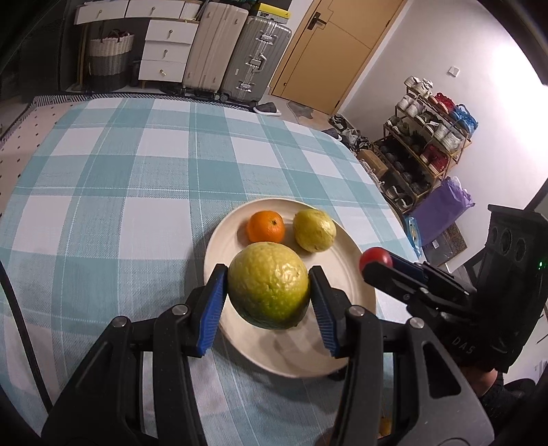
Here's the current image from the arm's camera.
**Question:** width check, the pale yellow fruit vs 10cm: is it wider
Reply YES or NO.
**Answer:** NO.

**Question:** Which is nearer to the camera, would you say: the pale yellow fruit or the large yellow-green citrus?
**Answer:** The large yellow-green citrus.

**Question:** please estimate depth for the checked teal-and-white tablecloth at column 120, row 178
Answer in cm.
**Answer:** About 20.2cm.

